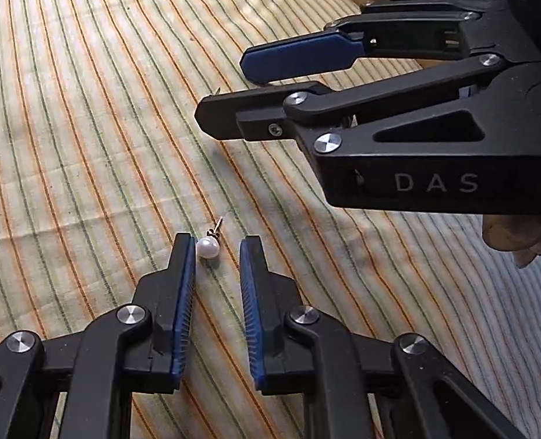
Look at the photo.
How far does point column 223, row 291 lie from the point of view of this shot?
Estimated at 13.0 cm.
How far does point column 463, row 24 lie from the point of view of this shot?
Estimated at 10.3 cm.
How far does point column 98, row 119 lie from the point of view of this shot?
Estimated at 13.5 cm.
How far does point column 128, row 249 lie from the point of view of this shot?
Estimated at 12.3 cm.
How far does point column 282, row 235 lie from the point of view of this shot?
Estimated at 14.5 cm.
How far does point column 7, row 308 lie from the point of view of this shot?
Estimated at 9.9 cm.
